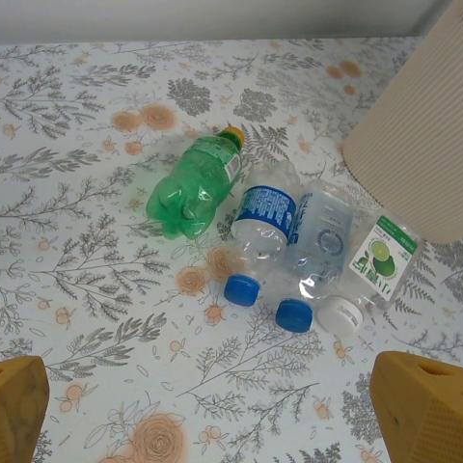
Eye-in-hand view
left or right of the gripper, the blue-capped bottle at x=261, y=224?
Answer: right
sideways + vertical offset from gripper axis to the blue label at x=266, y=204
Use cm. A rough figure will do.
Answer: 6 to the right, 6 down
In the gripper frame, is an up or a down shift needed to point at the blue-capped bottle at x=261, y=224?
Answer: down
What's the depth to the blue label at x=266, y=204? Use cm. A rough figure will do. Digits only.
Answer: 37
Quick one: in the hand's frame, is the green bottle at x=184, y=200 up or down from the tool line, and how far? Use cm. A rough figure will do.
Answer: 5 down
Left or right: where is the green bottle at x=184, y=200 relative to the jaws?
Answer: left
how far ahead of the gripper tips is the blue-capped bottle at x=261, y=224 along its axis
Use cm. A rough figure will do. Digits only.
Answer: 26
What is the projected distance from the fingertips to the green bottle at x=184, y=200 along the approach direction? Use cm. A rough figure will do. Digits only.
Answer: 24
